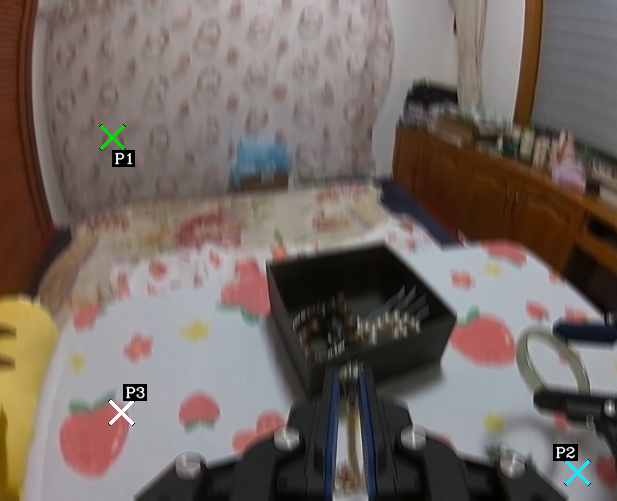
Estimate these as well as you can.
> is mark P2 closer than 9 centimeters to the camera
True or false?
false
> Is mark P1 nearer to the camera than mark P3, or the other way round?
mark P3
